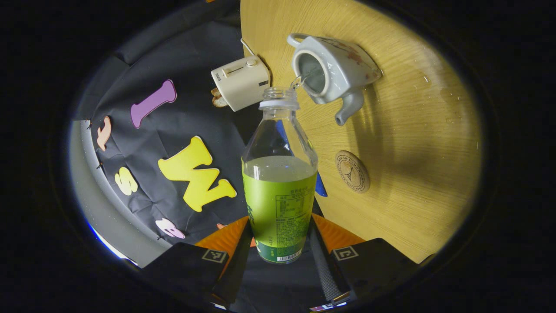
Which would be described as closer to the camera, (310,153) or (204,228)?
(310,153)

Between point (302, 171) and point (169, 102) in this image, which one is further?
point (169, 102)

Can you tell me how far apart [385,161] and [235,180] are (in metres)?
0.527

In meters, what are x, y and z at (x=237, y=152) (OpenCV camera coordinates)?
(-0.160, -0.027, 0.526)

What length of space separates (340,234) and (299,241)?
40 millimetres

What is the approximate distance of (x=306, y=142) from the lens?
0.097 meters

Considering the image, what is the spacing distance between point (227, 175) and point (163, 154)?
339 millimetres

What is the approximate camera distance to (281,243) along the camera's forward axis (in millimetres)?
98

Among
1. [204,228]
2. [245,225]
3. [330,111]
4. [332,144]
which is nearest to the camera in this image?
[245,225]

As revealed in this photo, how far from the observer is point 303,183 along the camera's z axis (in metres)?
0.088

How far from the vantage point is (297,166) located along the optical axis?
8.7 centimetres

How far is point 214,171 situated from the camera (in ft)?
1.731

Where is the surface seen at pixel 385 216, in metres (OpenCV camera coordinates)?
(0.257, 0.157, 0.222)

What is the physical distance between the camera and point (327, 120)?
29.3 centimetres

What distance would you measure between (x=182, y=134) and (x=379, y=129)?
637 millimetres

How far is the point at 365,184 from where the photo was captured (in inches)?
10.66

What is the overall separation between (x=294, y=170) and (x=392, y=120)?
16.9 centimetres

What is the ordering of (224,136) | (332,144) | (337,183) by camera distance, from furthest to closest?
(224,136) > (337,183) > (332,144)

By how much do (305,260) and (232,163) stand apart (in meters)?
0.816

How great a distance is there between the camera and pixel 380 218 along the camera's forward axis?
247 millimetres

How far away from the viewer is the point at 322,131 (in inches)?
13.24

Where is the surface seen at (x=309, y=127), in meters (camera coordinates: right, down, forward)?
(0.095, -0.103, 0.390)

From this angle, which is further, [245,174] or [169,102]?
[169,102]
